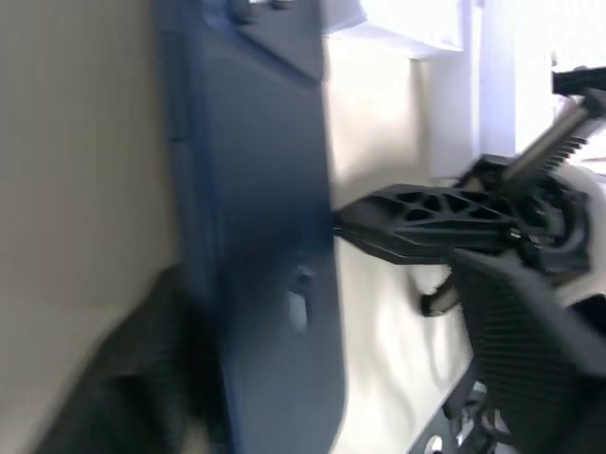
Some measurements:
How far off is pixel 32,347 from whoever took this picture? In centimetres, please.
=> The camera is 7.3 cm from pixel 32,347.
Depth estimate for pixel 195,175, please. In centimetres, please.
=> I'd say 7.6 cm.
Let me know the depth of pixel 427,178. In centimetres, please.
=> Maybe 21.6 cm.
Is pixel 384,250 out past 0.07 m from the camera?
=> Yes
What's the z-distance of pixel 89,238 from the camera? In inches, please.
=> Close to 3.1 in.
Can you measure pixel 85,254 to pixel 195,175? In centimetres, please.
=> Somewhere around 2.9 cm.
